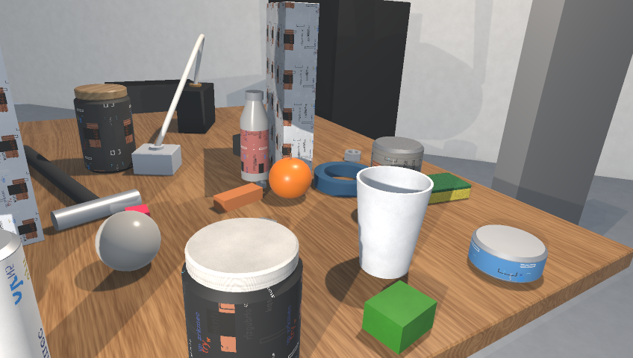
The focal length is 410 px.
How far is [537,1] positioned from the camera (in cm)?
115.8

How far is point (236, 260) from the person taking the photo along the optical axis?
0.911 feet

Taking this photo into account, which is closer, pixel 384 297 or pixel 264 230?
pixel 264 230

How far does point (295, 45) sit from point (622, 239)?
2.135m

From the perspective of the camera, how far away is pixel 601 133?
4.816ft

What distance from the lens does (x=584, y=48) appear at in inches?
48.19

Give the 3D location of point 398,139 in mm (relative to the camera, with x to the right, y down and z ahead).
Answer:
(121, -58, 609)

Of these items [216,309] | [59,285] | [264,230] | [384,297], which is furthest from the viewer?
[59,285]

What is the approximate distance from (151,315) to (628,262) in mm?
608

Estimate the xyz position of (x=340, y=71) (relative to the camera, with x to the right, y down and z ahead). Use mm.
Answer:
(104, -461, 1759)

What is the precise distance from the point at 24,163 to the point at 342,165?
18.71 inches

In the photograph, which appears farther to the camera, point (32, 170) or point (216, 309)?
point (32, 170)

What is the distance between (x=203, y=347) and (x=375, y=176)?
28.1 centimetres

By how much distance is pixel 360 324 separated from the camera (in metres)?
0.400

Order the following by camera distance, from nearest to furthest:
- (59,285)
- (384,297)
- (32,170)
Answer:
(384,297) < (59,285) < (32,170)

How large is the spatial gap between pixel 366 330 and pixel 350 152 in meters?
0.510

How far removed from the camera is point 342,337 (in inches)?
15.03

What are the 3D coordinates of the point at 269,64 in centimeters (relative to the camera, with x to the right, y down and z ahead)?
(-8.7, -21.4, 77.0)

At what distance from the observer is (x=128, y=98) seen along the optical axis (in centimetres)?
71.7

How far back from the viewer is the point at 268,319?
27.9 cm

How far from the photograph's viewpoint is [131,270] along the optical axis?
1.470ft

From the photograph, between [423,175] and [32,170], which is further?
[32,170]

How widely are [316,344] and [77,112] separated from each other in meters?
0.572
